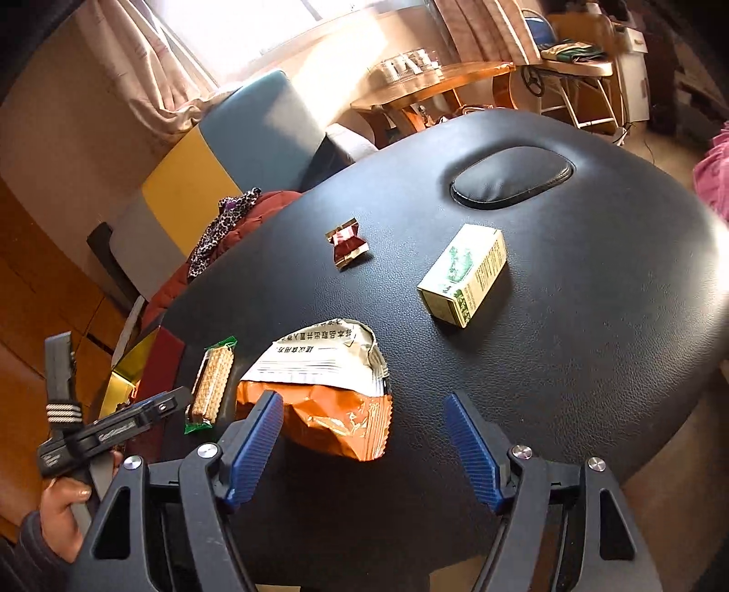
distance from camera to the spot at pixel <338, 472>	6.5 in
farther item, the spot at pixel <586, 186> vs the spot at pixel <249, 257>	the spot at pixel <249, 257>
the spot at pixel <541, 292> distance from viewpoint	6.5 in
nearer to lens (the spot at pixel <578, 331> / the spot at pixel <238, 146>)	the spot at pixel <578, 331>
